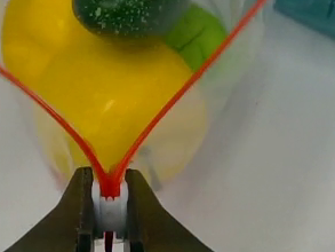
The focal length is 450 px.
the surface at (309, 87) to the white slider at pixel (109, 210) straight line: 0.276 meters.
the surface at (117, 186) z-depth: 0.126 meters.
the surface at (72, 216) / the surface at (117, 186) distance: 0.028 meters.
distance from camera to the white slider at pixel (109, 210): 0.122 meters.
the surface at (228, 230)–the surface at (109, 139) distance: 0.164 meters.
dist the surface at (267, 126) to the surface at (55, 238): 0.285 meters.
the surface at (267, 126) depth estimate: 0.353 meters.
